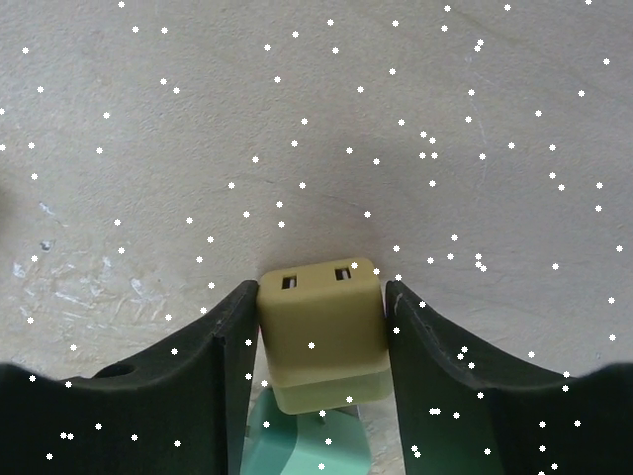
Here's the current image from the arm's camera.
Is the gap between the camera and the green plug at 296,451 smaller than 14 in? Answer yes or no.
yes
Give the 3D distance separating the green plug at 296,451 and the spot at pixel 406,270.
3.0 in
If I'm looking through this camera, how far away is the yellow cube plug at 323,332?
5.3 in
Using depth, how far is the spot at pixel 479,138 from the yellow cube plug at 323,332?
3.3 in
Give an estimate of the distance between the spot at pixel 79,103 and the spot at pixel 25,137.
0.8 in
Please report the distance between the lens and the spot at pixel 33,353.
6.4 in
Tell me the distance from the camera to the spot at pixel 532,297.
6.6 in
